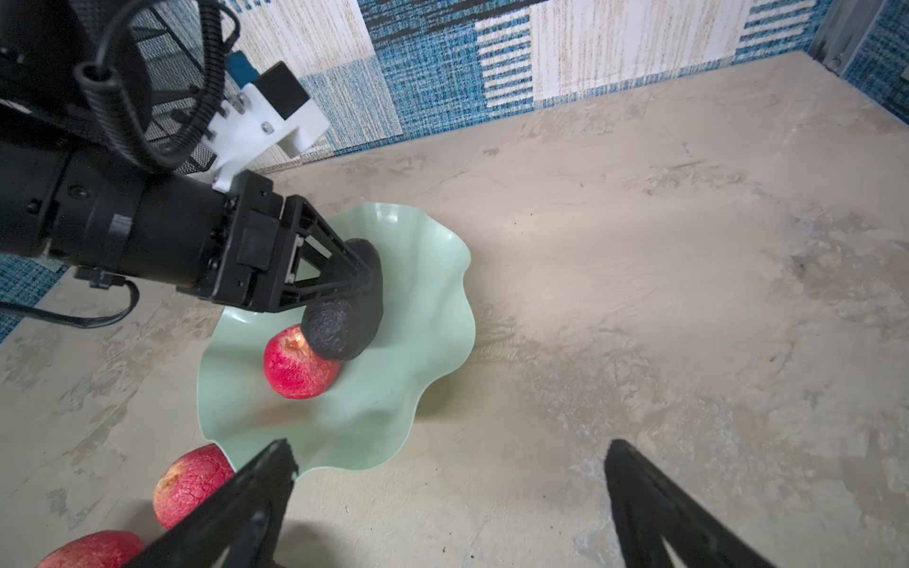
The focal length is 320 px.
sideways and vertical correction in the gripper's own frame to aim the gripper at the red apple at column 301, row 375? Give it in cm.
11 centimetres to the left, then 9 centimetres down
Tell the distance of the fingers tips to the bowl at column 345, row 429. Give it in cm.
18 centimetres
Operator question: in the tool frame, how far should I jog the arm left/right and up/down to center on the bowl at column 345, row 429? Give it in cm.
8 centimetres to the left, then 12 centimetres down
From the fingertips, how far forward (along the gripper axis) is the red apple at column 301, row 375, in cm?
13 centimetres
